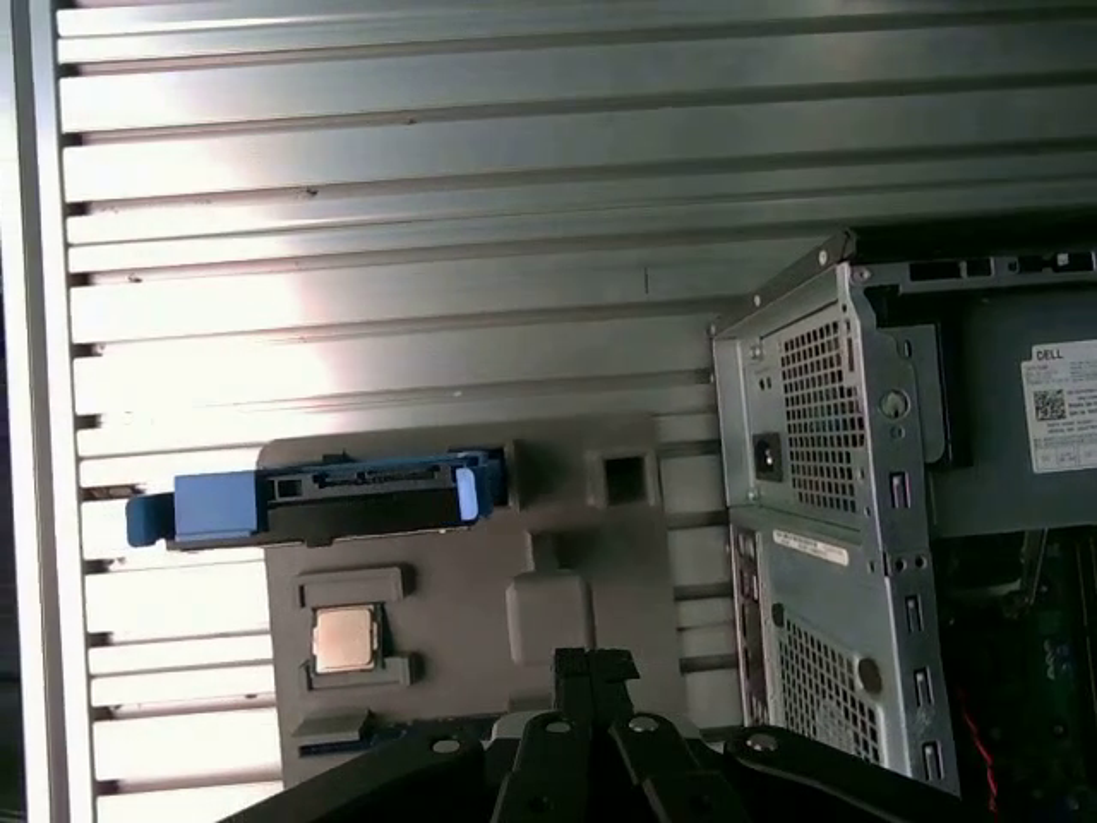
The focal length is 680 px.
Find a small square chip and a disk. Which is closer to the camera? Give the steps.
Small square chip: pixel (347, 638), depth ≈ 35.5 cm
Disk: pixel (335, 498), depth ≈ 22.1 cm
Depths: 22.1 < 35.5
Closer to the camera: disk
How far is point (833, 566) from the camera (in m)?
0.243
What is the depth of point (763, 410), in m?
0.344
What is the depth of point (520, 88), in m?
0.387
